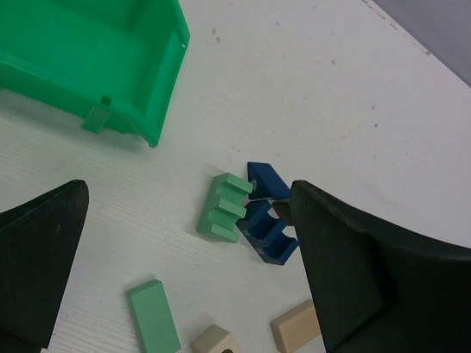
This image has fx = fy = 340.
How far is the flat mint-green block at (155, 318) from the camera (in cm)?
27.7
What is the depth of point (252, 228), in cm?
33.6
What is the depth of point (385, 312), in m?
0.07
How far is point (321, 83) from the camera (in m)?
0.45
